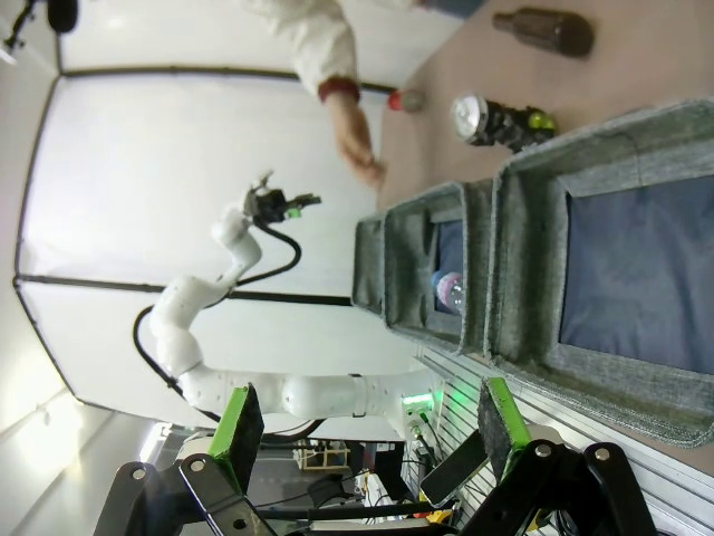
distance from the basket seen at (526, 256) to the dark can seen at (495, 120)?
(A) 5.9 inches
(B) 3.1 inches
(C) 1.6 inches
(D) 0.8 inches
A
Find the real distance, not the image one, between the spot at (249, 136) and the spot at (326, 290).
(A) 27.0 inches
(B) 41.9 inches
(C) 100.3 inches
(D) 64.8 inches
A
So how far is the spot at (542, 26) from the spot at (594, 109)?
(A) 4.6 inches
(B) 9.8 inches
A
is the spot at (249, 136) behind the spot at (594, 109) depth-wise
(A) Yes
(B) No
A
Looking at this photo, is the spot at (542, 26) or the spot at (41, 46) farther from where the picture was taken?
(A) the spot at (41, 46)
(B) the spot at (542, 26)
A
Looking at this photo, what's the depth of the spot at (215, 316)?
(A) 107.1 inches
(B) 29.7 inches
(C) 56.4 inches
C
How far are the spot at (349, 427) and the spot at (41, 46) from each other?
(A) 86.0 inches
(B) 142.8 inches
(C) 237.0 inches
A
Need depth of the dark can seen at (495, 120) from the camera.
(A) 15.5 inches
(B) 30.9 inches
(C) 21.9 inches
A
